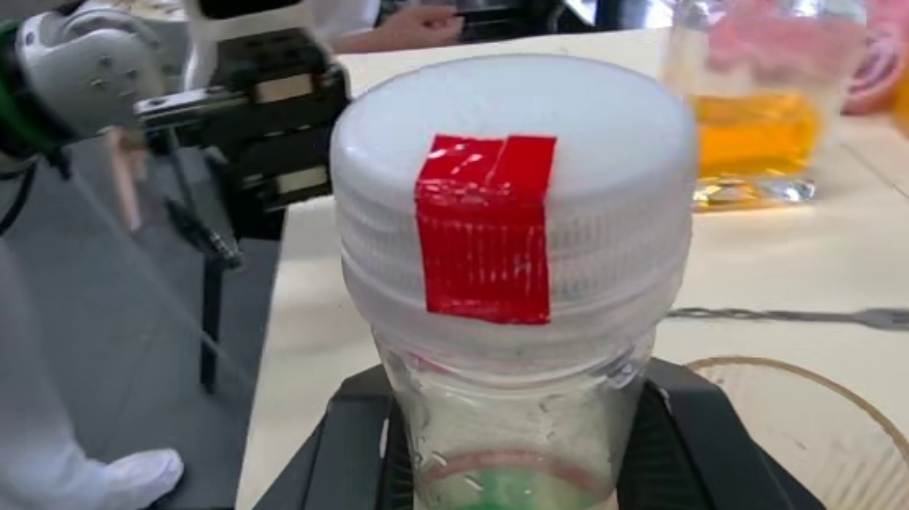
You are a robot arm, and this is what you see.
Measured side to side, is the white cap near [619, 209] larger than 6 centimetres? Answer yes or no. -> no
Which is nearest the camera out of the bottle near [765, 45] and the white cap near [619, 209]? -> the white cap
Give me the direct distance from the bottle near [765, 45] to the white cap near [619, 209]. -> 0.358 metres
